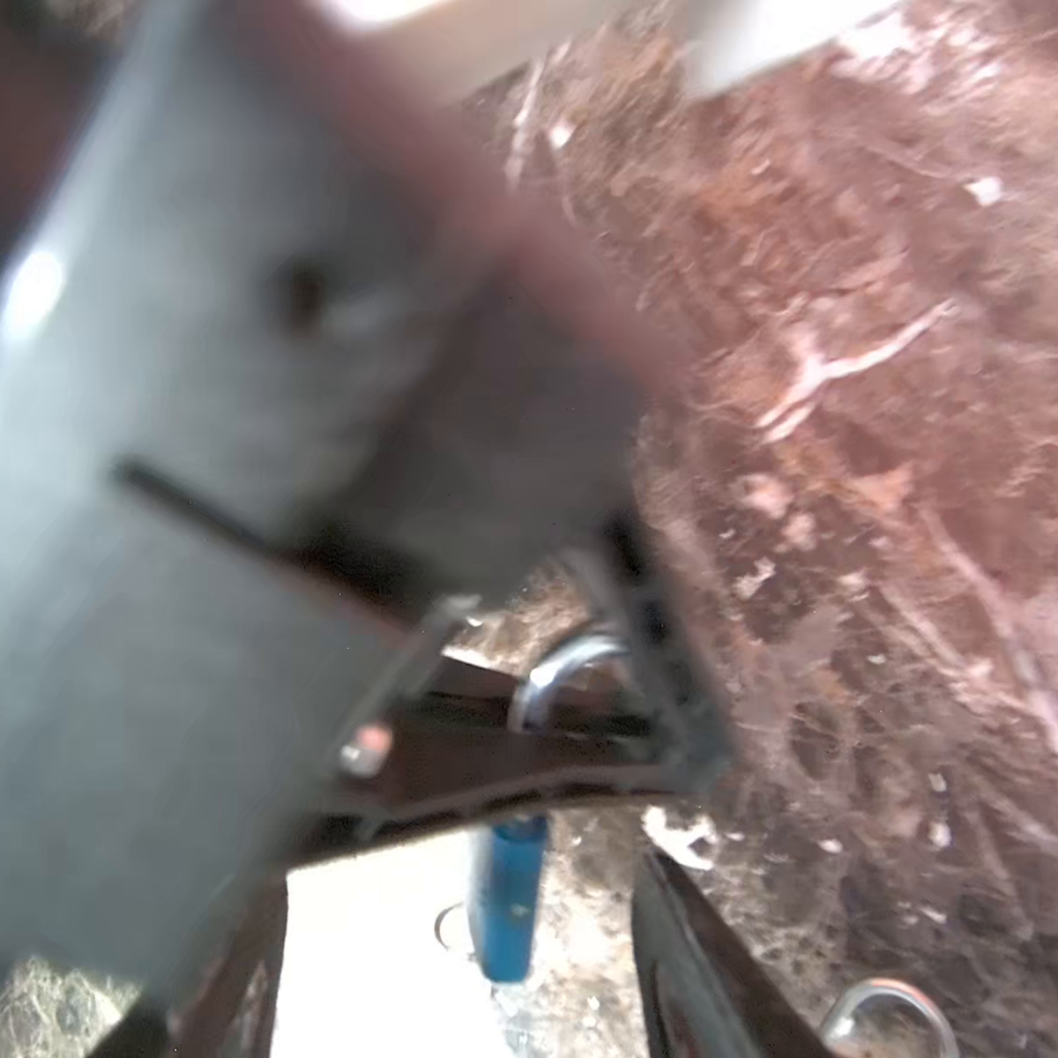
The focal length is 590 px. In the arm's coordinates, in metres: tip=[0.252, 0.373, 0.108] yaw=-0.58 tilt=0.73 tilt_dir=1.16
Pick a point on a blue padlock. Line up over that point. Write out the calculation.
Blue padlock: at (511, 960)
Where the gripper would land: (493, 801)
Gap right in the picture ≈ 0.008 m
Gap up in the picture ≈ -0.018 m
Picture right, in the arm's axes = (cos(yaw), sin(yaw)) = (cos(-0.58), sin(-0.58)) = (0.836, -0.548)
Picture up, in the arm's axes = (-sin(yaw), cos(yaw)) = (0.548, 0.836)
Move = gap right · picture right + gap up · picture up = 0.008 · (0.836, -0.548) + (-0.018) · (0.548, 0.836) = (-0.003, -0.019) m
Goal = tip + move = (0.252, 0.373) + (-0.003, -0.019) = (0.249, 0.354) m
Distance to move = √((-0.003)² + (-0.019)²) = 0.019 m
Lined up before the move (within 0.02 m)? 0.019 < 0.02, so yes
